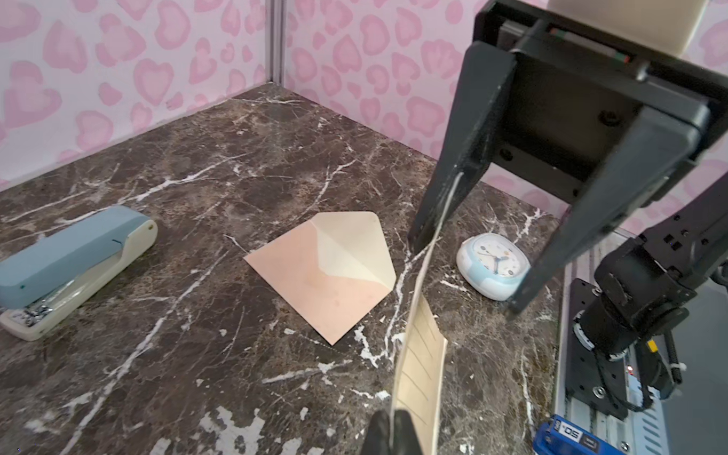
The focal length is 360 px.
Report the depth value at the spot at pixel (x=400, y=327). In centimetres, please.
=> Approximately 43.9 cm.
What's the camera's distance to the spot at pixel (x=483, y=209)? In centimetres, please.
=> Approximately 64.4 cm.
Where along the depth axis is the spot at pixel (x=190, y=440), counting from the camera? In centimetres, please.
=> Approximately 32.4 cm.
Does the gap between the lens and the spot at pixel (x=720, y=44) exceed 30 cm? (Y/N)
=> Y.
